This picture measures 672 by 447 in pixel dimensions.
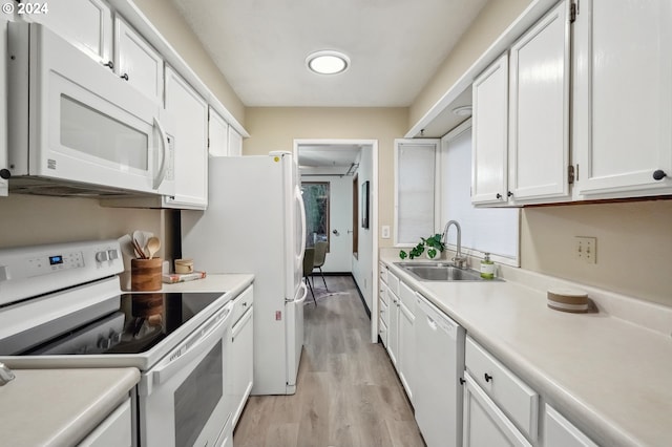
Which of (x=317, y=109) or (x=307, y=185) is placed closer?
(x=317, y=109)

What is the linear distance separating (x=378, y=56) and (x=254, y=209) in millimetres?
1426

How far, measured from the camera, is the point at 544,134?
1207 millimetres

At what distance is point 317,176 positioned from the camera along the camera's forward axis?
23.0 ft

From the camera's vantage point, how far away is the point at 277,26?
6.24 feet

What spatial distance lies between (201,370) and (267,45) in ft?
6.57

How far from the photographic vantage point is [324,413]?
2.03 meters

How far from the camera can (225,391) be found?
1534 millimetres

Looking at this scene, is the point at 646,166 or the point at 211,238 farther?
the point at 211,238

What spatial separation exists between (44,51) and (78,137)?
22 centimetres

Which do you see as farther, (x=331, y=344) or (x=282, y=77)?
(x=331, y=344)

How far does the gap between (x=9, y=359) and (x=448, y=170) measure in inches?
124

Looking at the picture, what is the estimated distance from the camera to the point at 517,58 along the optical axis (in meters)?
1.39

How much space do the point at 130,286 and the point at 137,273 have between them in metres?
0.14

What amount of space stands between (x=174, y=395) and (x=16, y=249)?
2.38ft

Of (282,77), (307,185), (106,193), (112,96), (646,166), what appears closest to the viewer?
(646,166)

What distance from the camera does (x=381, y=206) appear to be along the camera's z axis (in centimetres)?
322

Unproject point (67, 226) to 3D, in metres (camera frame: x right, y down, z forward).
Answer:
(-1.14, 0.01, 1.31)

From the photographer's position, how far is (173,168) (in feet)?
4.89

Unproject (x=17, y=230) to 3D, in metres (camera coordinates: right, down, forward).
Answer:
(-1.13, 0.02, 1.10)

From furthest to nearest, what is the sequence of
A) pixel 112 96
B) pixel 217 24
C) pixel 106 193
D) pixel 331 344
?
pixel 331 344
pixel 217 24
pixel 106 193
pixel 112 96

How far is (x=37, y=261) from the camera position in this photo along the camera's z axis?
3.55 feet

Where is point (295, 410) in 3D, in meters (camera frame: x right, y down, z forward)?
(-0.27, 1.26, 2.07)
